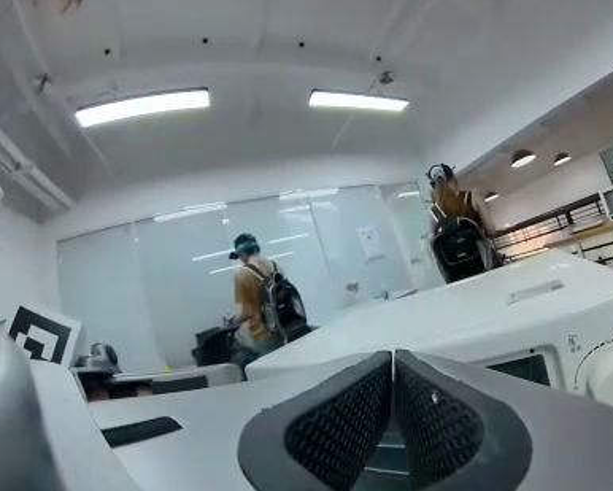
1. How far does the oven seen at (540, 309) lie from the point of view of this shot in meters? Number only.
0.10
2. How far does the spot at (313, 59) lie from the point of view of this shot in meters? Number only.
2.50
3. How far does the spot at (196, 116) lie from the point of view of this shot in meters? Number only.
2.90
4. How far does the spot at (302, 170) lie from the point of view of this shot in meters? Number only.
3.36
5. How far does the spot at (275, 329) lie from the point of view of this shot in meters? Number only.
1.73
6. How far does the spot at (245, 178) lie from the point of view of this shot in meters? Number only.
3.17
